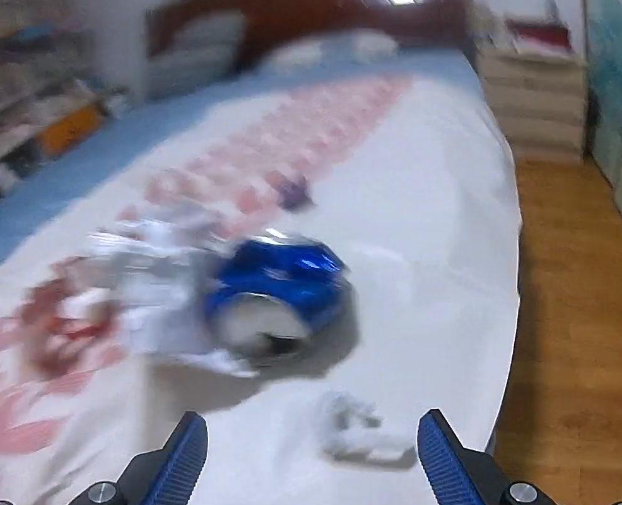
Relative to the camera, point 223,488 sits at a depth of 15.5cm.
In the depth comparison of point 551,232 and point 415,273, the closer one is point 415,273.
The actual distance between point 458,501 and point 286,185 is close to 38.0cm.
